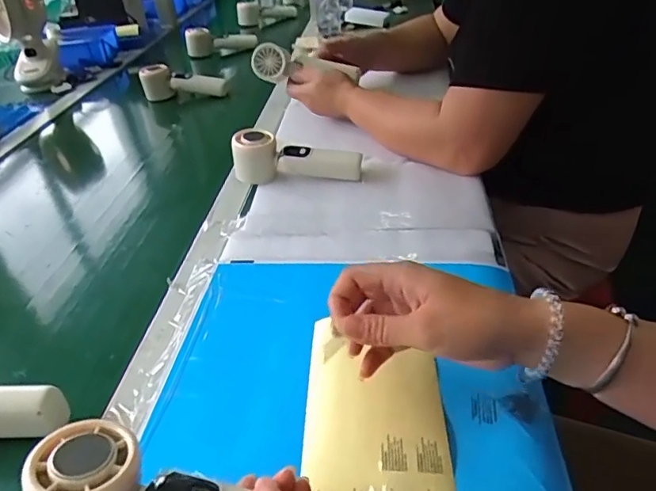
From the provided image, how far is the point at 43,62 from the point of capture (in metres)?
1.164

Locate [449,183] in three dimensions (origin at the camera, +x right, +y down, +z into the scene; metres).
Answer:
(0.151, -0.077, 0.646)

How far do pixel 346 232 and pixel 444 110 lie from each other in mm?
201

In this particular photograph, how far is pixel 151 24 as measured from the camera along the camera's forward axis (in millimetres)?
1546

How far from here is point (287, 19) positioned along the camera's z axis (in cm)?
153.7

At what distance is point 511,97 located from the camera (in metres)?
0.607

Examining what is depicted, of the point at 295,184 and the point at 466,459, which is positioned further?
the point at 295,184

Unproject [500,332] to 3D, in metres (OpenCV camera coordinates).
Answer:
(0.103, 0.052, 0.313)

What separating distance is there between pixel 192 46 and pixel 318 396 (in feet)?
3.605

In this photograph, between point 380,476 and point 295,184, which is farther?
point 295,184

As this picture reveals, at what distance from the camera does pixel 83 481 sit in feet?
0.857

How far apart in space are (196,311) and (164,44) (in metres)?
1.357

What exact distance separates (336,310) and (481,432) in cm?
13.4

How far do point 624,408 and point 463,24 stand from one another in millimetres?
1006

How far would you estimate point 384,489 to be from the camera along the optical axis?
32.3cm

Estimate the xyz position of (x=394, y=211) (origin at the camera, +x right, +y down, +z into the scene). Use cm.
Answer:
(7.7, -4.0, 60.0)

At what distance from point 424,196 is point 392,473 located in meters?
0.365

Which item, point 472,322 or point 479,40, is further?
point 479,40

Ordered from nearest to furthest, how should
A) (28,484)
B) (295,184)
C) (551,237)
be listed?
(28,484)
(295,184)
(551,237)

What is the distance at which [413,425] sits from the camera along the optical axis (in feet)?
1.164

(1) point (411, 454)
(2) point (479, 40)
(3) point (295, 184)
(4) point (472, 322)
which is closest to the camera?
(4) point (472, 322)

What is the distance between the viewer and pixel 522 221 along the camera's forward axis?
0.783 m

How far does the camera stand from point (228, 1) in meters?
2.367
